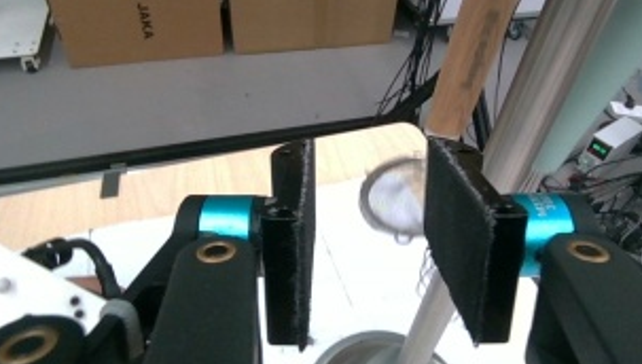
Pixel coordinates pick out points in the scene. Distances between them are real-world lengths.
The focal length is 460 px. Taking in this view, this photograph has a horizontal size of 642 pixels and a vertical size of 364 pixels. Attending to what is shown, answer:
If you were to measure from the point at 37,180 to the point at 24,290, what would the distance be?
1.333 meters

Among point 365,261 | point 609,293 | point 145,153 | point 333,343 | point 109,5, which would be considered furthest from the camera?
point 109,5

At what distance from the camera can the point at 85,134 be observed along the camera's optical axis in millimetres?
1541

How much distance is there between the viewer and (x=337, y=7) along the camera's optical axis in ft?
6.243

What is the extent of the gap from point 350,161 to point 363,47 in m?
1.523

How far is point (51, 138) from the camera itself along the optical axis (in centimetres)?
152.1

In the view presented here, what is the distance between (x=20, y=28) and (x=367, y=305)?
1992 millimetres

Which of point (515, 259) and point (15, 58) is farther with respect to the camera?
point (15, 58)

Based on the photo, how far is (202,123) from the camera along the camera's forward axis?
1613 mm

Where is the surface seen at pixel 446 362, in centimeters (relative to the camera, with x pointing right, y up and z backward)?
(11.6, -16.7, -43.1)

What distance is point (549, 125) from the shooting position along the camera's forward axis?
0.536ft

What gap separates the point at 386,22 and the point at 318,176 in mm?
1597

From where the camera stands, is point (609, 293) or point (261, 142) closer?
point (609, 293)

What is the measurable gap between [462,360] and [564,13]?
376 millimetres

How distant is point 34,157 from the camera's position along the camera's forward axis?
4.781ft

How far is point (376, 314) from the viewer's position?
1.526 ft

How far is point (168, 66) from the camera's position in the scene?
184.0cm

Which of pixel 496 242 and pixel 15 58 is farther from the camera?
pixel 15 58

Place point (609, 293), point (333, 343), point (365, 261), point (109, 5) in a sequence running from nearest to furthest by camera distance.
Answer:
point (609, 293) < point (333, 343) < point (365, 261) < point (109, 5)

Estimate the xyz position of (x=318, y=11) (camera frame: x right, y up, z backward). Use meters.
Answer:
(-0.008, 0.715, -1.896)

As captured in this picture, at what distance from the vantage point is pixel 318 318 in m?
0.459

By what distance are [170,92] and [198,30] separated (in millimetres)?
299

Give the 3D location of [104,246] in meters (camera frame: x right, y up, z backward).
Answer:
(-0.235, -0.070, -0.505)
